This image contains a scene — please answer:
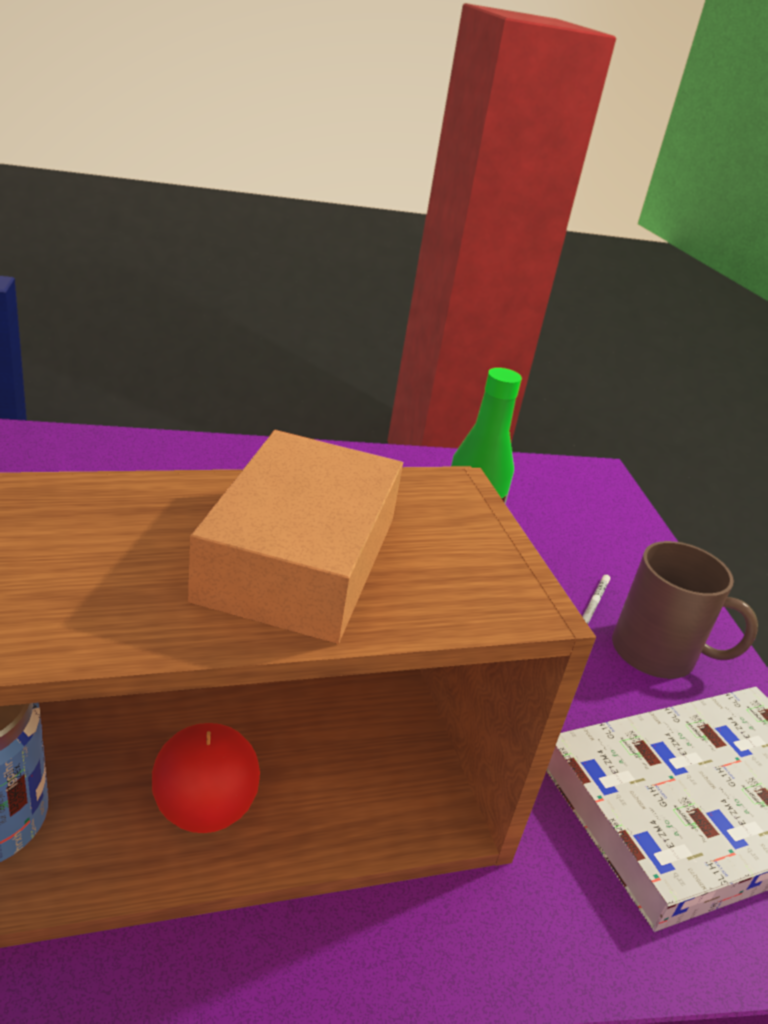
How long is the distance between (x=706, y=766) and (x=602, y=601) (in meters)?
0.246

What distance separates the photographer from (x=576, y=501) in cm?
107.6

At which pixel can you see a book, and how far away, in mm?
(675,801), 655 mm

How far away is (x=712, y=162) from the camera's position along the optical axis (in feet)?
16.091

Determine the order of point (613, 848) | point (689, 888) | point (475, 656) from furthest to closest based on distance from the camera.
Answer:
point (613, 848) → point (689, 888) → point (475, 656)

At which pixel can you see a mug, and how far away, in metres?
(674, 615), 0.782 metres

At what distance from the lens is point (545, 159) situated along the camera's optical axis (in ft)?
5.994

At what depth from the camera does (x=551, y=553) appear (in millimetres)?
970

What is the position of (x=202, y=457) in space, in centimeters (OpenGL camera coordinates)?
(-21.6, 6.5, -103.1)

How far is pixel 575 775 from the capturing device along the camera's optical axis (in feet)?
2.193

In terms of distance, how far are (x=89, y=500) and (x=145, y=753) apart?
0.209 meters

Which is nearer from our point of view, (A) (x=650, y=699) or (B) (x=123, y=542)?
(B) (x=123, y=542)

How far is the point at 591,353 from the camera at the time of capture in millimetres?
3500

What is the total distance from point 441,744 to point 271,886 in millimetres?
183

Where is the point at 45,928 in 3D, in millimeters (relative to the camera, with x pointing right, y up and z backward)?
(-205, -252, -523)

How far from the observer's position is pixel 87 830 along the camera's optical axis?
582mm

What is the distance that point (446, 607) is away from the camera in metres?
0.511

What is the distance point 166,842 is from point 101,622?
207 millimetres

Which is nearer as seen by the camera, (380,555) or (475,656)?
(475,656)
